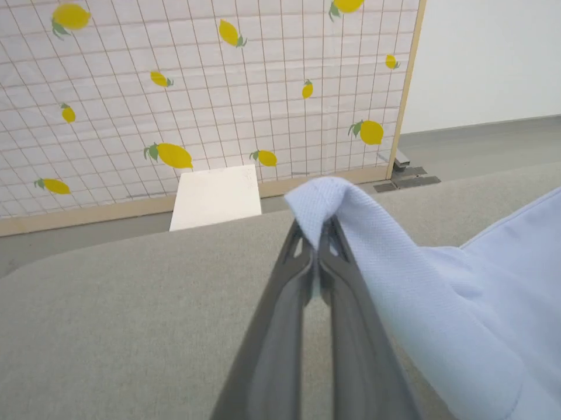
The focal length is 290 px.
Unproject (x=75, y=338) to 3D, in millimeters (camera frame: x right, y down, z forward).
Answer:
(-200, 126, 291)

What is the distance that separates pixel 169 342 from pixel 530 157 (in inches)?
54.80

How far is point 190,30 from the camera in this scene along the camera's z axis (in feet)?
2.034

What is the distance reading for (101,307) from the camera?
315 mm

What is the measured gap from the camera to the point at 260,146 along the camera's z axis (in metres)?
0.840

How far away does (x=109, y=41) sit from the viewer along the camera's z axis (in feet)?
2.010

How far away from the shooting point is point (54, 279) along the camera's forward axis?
0.356 m

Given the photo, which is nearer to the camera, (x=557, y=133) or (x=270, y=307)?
(x=270, y=307)

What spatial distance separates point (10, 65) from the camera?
61.3cm

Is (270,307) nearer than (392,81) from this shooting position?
Yes

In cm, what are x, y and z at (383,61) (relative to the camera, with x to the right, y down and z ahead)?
(27.5, -40.0, 71.9)

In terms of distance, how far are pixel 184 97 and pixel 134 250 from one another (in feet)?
1.566

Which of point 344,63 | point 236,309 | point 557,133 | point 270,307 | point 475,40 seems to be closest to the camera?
point 270,307

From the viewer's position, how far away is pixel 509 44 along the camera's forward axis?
907mm

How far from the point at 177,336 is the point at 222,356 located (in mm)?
51

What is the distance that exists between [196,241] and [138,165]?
56.1cm

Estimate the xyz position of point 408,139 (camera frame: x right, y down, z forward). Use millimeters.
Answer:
(558, -311, 1179)

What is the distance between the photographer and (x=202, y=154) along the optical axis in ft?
2.721

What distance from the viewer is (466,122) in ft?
3.648

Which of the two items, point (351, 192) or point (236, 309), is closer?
point (351, 192)

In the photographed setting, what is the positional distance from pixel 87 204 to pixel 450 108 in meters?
1.324

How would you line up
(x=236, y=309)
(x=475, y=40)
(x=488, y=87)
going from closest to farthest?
1. (x=236, y=309)
2. (x=475, y=40)
3. (x=488, y=87)

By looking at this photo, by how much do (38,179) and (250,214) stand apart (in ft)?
1.980
